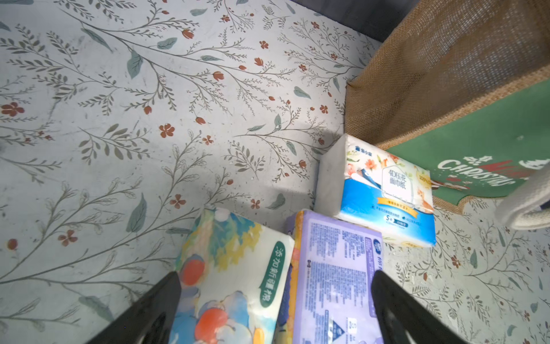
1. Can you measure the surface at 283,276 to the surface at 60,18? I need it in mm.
360 mm
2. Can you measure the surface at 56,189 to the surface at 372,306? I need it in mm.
300 mm
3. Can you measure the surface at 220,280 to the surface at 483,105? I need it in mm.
243 mm
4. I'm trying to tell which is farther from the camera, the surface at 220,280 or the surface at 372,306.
The surface at 372,306 is the farther one.
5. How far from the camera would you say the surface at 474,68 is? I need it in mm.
About 165 mm.
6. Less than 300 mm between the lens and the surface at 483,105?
Yes.
